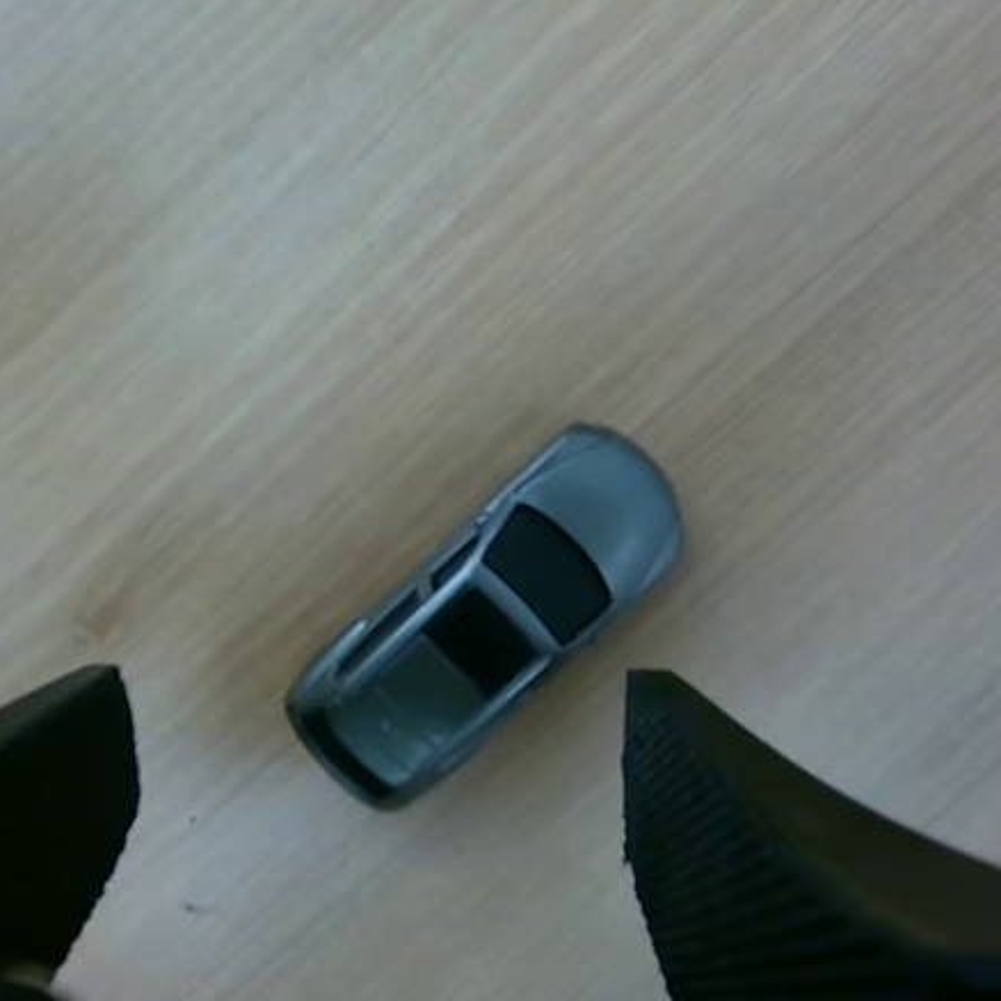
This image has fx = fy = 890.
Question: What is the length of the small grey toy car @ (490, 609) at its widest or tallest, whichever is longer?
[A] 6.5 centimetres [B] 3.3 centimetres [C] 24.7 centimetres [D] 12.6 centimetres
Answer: A

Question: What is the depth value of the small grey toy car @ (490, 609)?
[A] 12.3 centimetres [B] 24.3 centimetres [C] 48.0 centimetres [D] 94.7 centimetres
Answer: A

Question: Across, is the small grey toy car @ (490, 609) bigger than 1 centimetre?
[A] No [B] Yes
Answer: B

